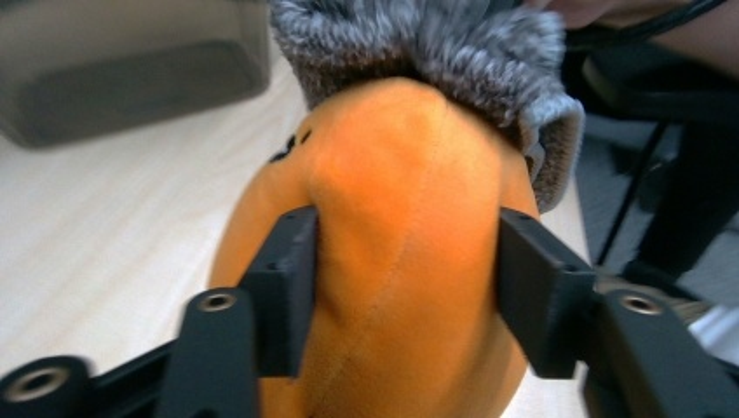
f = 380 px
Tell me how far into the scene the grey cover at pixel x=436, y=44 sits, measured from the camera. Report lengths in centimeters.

Around 10.9 centimeters.

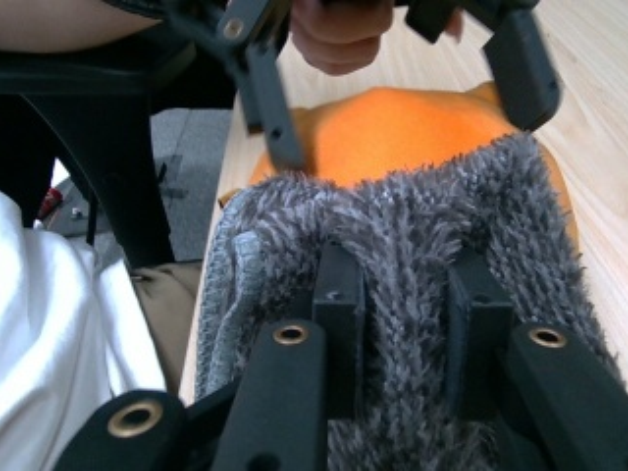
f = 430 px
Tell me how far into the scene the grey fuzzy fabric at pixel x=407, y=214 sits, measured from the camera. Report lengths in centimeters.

Around 8.4 centimeters.

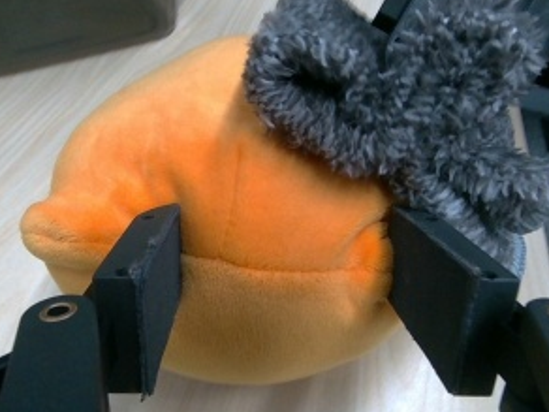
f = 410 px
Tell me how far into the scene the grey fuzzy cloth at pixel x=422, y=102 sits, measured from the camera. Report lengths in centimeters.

Around 8.9 centimeters.

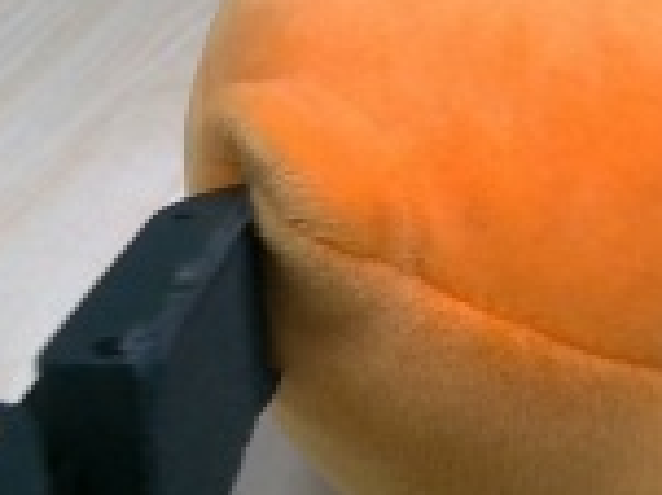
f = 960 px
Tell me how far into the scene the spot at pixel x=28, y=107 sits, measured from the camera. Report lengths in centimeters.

Around 24.3 centimeters.

